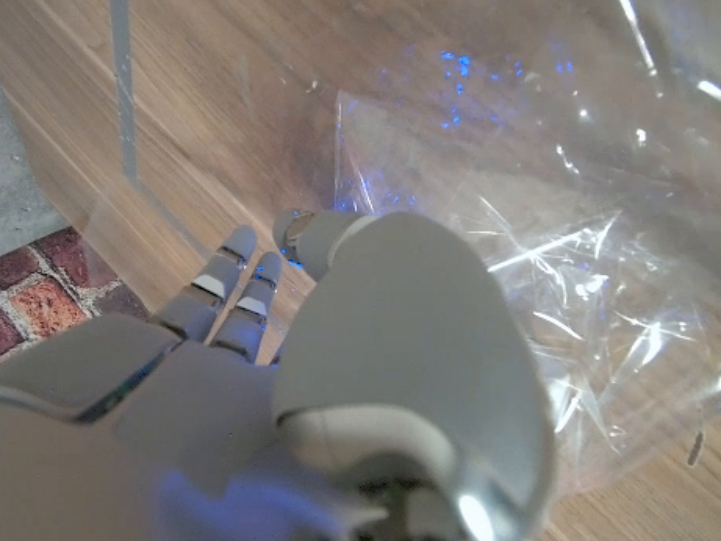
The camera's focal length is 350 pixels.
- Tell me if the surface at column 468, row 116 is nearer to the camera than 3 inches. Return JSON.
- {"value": false}
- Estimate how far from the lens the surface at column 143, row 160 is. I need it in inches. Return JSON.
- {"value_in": 11.0}
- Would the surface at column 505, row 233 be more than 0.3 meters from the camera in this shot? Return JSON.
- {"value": false}
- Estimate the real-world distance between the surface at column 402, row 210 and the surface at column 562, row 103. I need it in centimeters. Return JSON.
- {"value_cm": 7.3}
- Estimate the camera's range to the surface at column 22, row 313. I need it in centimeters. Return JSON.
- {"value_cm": 41.0}
